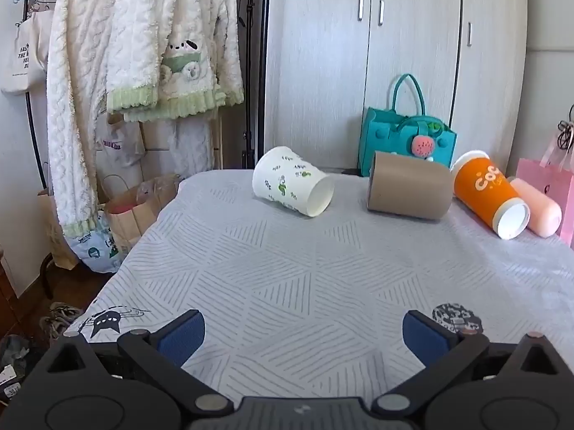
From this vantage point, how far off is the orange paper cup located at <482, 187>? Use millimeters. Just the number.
376
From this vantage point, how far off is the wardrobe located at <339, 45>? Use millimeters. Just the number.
866
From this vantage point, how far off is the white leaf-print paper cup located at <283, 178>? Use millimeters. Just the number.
348
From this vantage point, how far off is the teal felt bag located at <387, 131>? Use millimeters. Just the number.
835
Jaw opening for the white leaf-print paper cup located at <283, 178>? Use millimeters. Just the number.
58
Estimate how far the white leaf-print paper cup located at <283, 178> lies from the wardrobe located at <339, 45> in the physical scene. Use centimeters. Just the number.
78.9
